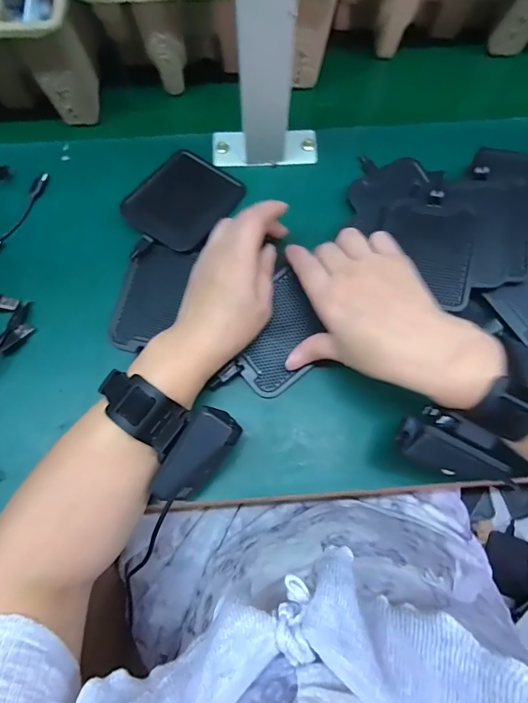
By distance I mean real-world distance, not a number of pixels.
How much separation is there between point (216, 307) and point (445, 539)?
33.9 cm

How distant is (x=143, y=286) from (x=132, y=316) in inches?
1.13

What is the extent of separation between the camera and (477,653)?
20.9 centimetres

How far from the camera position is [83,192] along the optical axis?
1.292 feet

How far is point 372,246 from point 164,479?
219 millimetres

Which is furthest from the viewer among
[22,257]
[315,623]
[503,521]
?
[503,521]

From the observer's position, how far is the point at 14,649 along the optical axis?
0.738ft

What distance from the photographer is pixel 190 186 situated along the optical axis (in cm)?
38.5

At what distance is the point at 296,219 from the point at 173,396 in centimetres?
20.6

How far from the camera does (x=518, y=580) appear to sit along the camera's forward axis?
28.27 inches

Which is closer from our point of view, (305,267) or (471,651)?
(471,651)

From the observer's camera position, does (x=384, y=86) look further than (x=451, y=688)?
Yes

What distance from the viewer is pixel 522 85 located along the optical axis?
1.605ft

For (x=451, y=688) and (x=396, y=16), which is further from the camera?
(x=396, y=16)

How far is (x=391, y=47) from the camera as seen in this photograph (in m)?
0.43

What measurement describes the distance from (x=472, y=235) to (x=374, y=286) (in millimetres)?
141

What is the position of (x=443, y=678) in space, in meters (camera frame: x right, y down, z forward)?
(0.086, 0.158, 0.198)

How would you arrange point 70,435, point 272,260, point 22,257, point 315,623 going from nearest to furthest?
point 315,623, point 70,435, point 272,260, point 22,257

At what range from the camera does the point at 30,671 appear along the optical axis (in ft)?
0.72

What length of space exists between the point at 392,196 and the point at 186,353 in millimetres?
239

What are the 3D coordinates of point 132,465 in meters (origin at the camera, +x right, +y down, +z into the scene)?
(-0.090, 0.078, 0.283)

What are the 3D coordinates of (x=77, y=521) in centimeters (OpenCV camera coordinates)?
(-12.0, 11.0, 26.4)

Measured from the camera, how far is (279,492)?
12.79 inches
